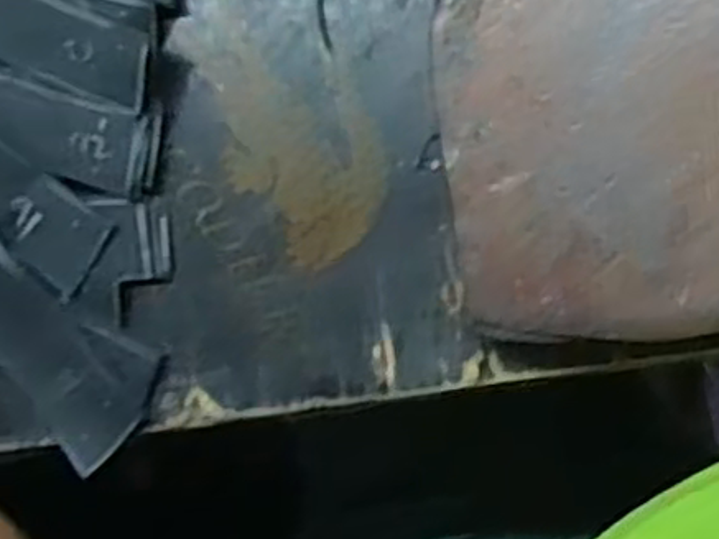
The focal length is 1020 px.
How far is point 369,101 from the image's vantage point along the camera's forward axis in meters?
0.36

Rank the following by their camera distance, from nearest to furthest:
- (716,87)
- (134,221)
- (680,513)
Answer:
(716,87) → (680,513) → (134,221)

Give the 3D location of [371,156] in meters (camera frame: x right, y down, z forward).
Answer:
(0.005, -0.039, 0.355)

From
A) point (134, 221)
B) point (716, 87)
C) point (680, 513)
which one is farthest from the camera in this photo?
point (134, 221)

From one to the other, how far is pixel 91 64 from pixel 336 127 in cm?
8.8

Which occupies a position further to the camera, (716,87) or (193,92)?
(193,92)

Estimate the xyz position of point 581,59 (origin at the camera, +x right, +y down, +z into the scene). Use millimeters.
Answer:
(70, -67, 313)

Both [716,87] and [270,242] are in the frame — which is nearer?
[716,87]

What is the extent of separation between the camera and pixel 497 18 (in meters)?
0.32

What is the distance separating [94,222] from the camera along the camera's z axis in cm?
37.9

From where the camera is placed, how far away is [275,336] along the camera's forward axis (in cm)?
36.3

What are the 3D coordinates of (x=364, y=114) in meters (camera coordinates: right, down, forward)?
(0.003, -0.054, 0.356)

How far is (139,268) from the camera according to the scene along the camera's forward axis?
1.238 feet

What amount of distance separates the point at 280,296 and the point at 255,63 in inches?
3.23

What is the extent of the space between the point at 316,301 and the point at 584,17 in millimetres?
132

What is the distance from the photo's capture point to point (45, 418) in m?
0.39

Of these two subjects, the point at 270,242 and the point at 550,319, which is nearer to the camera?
the point at 550,319

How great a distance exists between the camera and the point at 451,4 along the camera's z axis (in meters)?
0.33

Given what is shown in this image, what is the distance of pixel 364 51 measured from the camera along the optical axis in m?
0.36

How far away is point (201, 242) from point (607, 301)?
14.7cm

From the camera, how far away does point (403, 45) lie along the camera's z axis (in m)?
0.35

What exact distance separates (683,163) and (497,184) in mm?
59

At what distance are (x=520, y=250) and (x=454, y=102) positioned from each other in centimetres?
5.2
